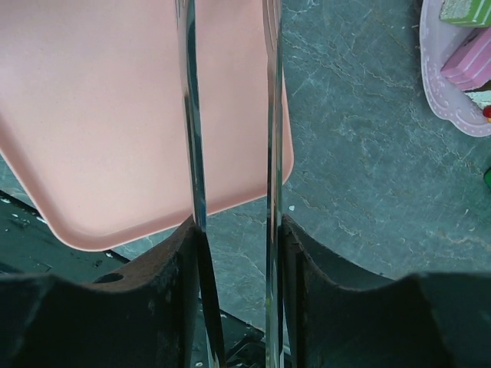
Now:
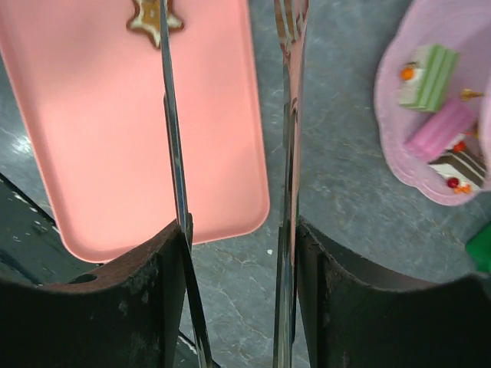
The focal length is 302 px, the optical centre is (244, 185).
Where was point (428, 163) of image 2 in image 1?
[466, 91]
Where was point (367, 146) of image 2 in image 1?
[400, 76]
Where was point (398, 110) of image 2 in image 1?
[440, 27]
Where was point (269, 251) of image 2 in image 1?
[291, 208]
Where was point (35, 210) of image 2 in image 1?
[8, 201]
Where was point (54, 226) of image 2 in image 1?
[39, 216]
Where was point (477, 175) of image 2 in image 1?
out of view
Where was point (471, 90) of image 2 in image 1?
out of view
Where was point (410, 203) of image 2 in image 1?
[437, 137]
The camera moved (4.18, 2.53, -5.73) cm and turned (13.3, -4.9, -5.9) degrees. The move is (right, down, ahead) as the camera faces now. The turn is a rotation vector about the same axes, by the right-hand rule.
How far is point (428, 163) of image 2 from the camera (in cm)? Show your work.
In image 1: (466, 91)
Lens distortion: small
Without the rotation = (466, 91) rotated by (-13.3, 4.9, 5.9) degrees = (505, 185)
Parallax in x = 505 - 428 = 77 px
Pixels from centre = 505 - 244 = 261 px
Depth = (focal length × move right - pixels from centre × move ahead) / parallax = (302 × 4.18 - 261 × (-5.73)) / 77 = (1262.36 - (-1495.53)) / 77 = 2757.89 / 77 = 35.8 cm
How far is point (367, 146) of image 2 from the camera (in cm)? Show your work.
In image 1: (400, 76)
Lens distortion: small
Without the rotation = (400, 76) rotated by (-13.3, 4.9, 5.9) degrees = (433, 164)
Parallax in x = 433 - 367 = 66 px
Pixels from centre = 433 - 244 = 189 px
Depth = (focal length × move right - pixels from centre × move ahead) / parallax = (302 × 4.18 - 189 × (-5.73)) / 66 = (1262.36 - (-1082.97)) / 66 = 2345.33 / 66 = 35.5 cm
